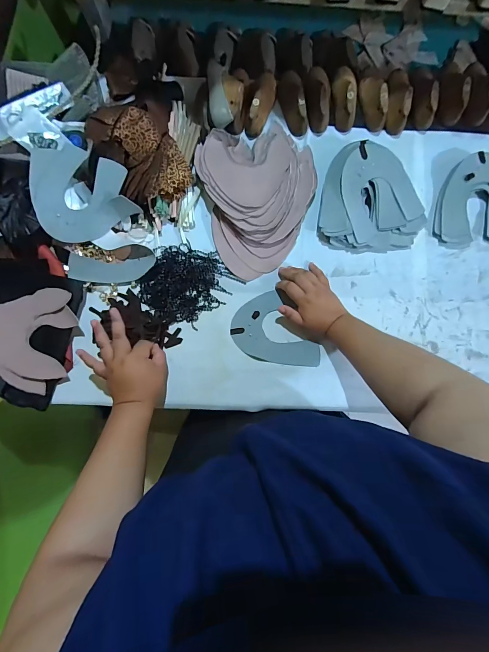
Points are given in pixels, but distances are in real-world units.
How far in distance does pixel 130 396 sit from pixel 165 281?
220 mm

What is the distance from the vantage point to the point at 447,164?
0.662 meters

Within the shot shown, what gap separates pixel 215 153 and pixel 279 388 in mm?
471

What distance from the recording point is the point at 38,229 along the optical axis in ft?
1.821

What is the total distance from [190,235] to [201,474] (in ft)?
1.552

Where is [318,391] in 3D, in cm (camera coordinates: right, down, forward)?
(13.8, 12.3, 60.3)

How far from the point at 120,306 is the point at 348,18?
961 millimetres

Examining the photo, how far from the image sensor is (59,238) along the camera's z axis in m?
0.578

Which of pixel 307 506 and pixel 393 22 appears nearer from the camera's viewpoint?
pixel 307 506

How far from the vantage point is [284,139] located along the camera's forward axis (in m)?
0.625

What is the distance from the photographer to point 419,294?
638 mm

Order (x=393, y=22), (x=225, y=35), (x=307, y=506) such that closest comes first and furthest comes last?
(x=307, y=506) → (x=225, y=35) → (x=393, y=22)

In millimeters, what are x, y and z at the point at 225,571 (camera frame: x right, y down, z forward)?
(-13, 164, 212)

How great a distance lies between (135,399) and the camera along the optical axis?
1.612 ft

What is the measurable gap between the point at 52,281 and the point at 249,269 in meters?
0.380

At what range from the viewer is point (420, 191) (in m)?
0.651

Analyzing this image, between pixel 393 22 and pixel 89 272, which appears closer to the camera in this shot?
pixel 89 272

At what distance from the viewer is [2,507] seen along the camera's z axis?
794 mm

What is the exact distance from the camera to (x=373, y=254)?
0.640 m

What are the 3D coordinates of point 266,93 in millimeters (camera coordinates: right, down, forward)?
(43, -462, 630)

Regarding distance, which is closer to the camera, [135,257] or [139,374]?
[139,374]

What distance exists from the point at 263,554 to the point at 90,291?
0.551 metres

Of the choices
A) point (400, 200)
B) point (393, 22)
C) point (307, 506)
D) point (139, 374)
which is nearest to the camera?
point (307, 506)
